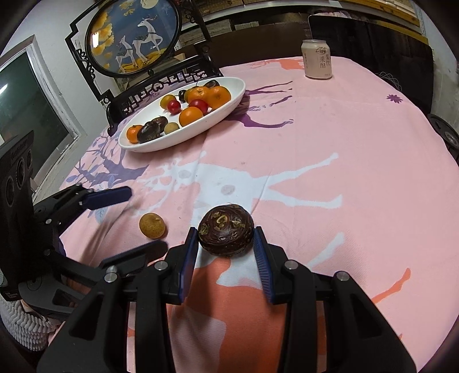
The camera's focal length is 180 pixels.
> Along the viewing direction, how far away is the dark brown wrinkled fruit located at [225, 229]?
11 centimeters.
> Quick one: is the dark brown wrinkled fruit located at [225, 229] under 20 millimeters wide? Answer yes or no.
No.
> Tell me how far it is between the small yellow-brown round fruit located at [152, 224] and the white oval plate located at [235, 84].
29 centimeters.
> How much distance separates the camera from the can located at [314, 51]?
24 centimeters.
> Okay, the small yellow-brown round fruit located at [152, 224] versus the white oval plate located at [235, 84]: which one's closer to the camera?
The small yellow-brown round fruit.
